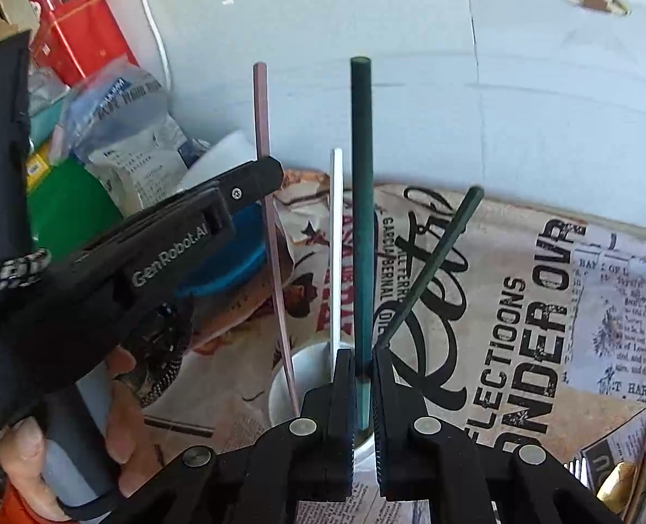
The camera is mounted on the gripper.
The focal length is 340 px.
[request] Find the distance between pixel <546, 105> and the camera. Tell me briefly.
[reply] It's 8.3 inches away.
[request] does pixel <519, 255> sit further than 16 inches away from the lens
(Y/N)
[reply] N
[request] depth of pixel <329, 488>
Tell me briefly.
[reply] Its depth is about 2.5 inches.
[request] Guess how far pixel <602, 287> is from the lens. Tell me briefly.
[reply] Roughly 10.0 inches.
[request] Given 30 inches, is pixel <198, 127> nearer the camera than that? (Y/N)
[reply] Y
